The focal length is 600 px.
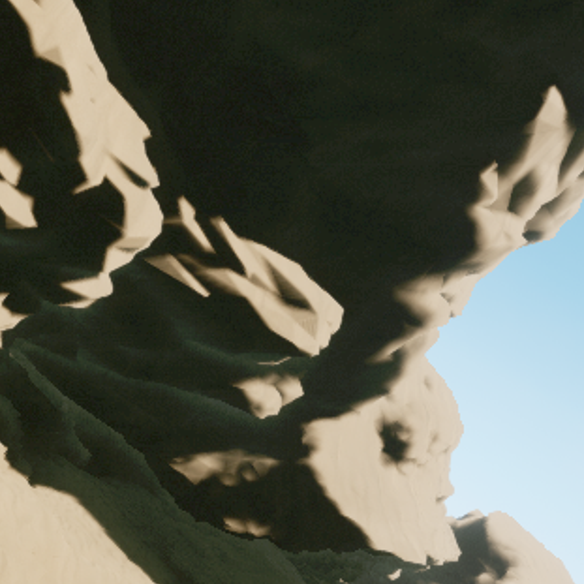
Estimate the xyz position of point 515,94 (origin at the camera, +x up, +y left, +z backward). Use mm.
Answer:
(6133, -7087, -19713)

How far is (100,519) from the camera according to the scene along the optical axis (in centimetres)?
2110

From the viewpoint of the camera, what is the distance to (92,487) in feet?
75.9

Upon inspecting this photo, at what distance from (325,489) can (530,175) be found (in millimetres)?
14082

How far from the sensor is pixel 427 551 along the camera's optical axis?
26.2 meters

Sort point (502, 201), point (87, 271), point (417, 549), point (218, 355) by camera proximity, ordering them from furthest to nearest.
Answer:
point (417, 549)
point (502, 201)
point (218, 355)
point (87, 271)

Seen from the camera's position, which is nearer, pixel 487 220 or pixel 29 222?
pixel 29 222

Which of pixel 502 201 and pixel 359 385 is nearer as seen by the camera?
pixel 502 201

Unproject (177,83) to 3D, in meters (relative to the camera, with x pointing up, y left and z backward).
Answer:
(5.78, 3.23, -17.55)

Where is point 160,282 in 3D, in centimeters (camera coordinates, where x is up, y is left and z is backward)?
(19, 375, -1721)

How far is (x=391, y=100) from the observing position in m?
18.9

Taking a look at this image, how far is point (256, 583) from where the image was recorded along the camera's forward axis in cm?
2545

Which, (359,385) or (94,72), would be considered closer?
(94,72)

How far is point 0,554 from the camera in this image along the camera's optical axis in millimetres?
12755

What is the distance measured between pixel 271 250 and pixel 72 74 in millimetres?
9285

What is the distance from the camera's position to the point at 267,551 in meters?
29.8

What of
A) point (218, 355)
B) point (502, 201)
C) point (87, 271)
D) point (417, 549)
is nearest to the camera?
point (87, 271)

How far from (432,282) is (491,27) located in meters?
8.79

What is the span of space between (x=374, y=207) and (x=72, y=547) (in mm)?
14834

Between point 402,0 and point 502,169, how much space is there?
6.96 m

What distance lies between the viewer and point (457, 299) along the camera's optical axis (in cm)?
4219

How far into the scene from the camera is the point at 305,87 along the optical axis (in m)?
18.9

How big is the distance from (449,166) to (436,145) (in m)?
0.87
